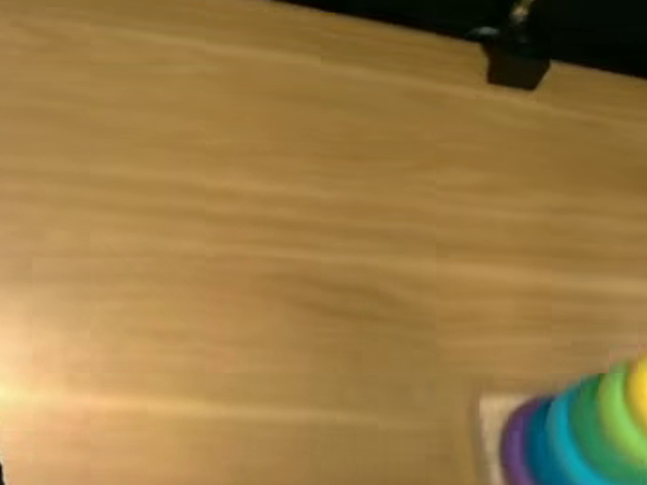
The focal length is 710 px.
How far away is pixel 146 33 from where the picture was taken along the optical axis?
0.53m

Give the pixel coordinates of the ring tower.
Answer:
(574, 457)

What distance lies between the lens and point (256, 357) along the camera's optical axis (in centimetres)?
41.8

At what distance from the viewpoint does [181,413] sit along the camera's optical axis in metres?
0.39

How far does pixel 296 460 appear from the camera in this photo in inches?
15.43

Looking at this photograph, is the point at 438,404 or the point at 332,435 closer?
the point at 332,435

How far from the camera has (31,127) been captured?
46.1cm

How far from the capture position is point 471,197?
0.53 m

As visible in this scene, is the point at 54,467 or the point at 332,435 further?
the point at 332,435

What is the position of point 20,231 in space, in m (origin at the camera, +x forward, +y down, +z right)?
(0.420, -0.007, -0.181)

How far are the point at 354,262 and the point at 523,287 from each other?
125 mm

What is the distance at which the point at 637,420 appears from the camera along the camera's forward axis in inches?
12.45

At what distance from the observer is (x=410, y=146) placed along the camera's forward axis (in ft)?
1.77

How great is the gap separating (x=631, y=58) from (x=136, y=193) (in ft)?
1.92

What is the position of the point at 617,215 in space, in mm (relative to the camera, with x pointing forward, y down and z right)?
(560, -22, 234)

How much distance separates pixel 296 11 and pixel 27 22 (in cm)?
21.1

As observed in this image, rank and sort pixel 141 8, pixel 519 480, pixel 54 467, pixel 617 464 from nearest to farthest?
pixel 617 464, pixel 54 467, pixel 519 480, pixel 141 8

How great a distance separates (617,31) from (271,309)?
20.96 inches
